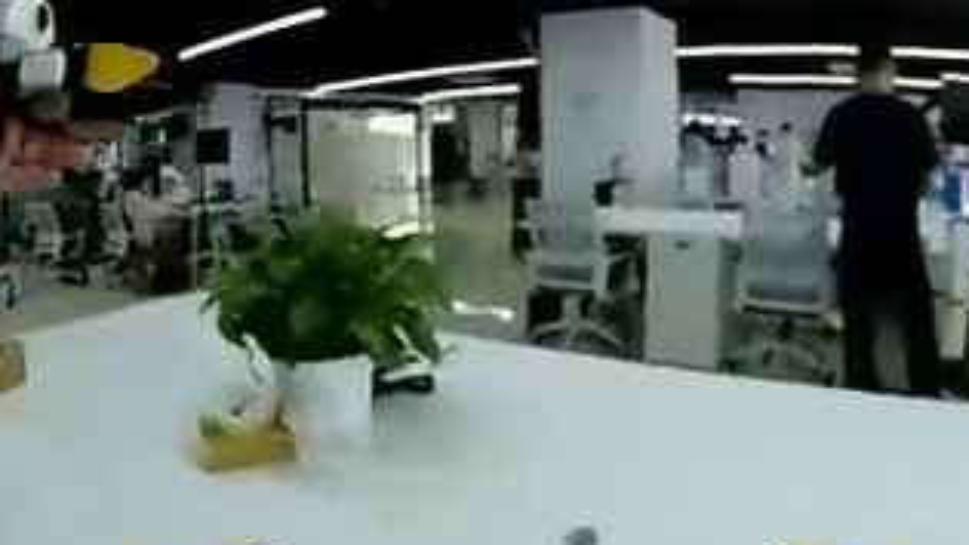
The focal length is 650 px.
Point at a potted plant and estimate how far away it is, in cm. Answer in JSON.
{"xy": [336, 297], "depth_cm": 86.8}
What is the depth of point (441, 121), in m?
5.91
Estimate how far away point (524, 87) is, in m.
5.98
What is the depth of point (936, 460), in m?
0.75
